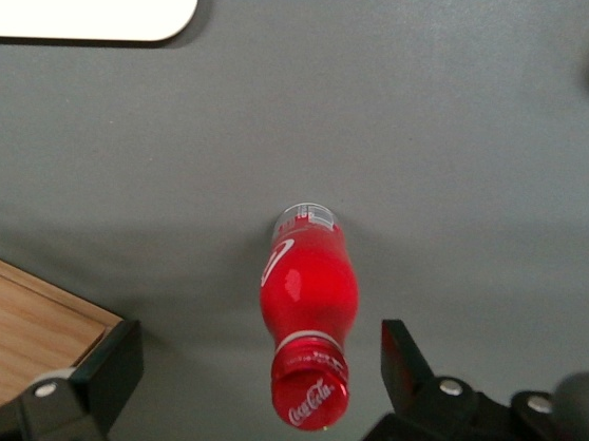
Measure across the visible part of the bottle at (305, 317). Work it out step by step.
Actual size ≈ 4.3 cm
Edges: (263, 317), (356, 317)
Size in the image = 356 − 263 = 93 px
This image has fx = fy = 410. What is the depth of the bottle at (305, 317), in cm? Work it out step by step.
Distance = focal length × actual size ÷ size in the image = 410 × 4.3 ÷ 93 = 19.0 cm
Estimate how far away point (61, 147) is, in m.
0.307
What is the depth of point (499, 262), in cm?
31.9
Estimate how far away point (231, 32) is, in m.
0.288
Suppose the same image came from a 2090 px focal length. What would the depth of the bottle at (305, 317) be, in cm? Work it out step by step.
Distance = focal length × actual size ÷ size in the image = 2090 × 4.3 ÷ 93 = 96.6 cm
